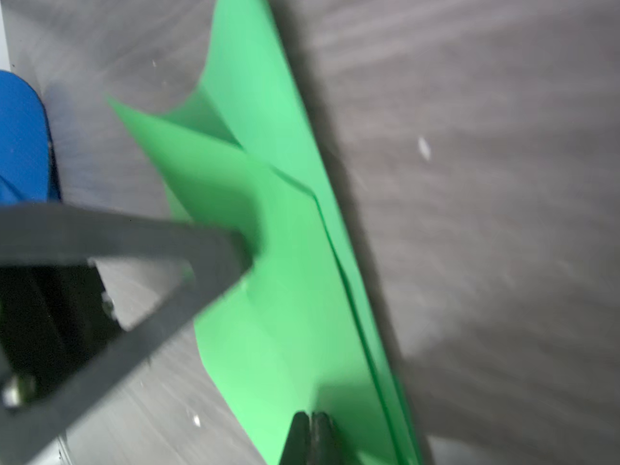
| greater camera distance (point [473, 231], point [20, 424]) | Point [20, 424]. |
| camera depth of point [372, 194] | 7.4 centimetres. |
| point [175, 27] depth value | 12.3 centimetres. |
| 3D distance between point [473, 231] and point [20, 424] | 11.7 centimetres. |
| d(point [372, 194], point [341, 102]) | 2.2 centimetres. |
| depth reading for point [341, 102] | 7.6 centimetres. |
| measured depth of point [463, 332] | 6.3 centimetres. |
